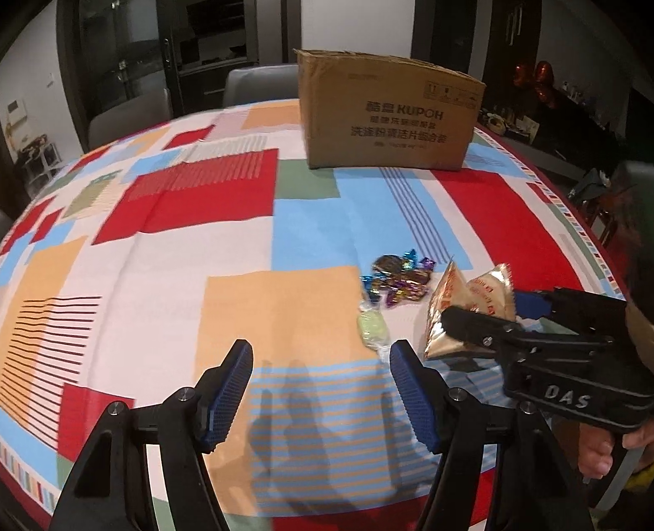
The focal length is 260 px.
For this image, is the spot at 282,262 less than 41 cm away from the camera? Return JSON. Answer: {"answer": true}
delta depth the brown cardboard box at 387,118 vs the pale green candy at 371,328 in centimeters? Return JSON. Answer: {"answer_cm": 9.7}
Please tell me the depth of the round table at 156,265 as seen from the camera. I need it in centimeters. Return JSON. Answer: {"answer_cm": 20.8}
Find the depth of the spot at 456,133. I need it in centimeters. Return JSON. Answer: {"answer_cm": 28.6}
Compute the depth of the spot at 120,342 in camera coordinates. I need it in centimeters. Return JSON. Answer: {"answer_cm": 15.4}
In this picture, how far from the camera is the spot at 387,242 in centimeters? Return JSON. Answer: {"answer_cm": 23.2}
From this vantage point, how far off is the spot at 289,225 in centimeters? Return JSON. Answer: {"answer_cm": 24.3}
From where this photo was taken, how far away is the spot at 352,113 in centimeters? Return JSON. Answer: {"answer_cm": 26.0}
